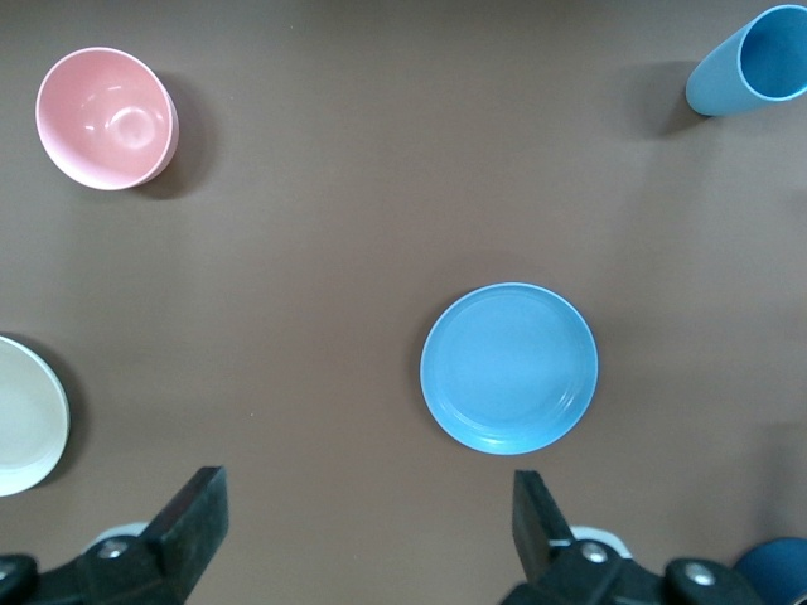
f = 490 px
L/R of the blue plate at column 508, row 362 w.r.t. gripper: Right.
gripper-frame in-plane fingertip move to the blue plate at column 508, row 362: Right: 0.132 m, then down: 0.053 m.
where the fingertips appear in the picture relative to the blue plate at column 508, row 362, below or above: Below.
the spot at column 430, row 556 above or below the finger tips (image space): Below.
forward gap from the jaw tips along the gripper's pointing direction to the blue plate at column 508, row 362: 0.395 m.
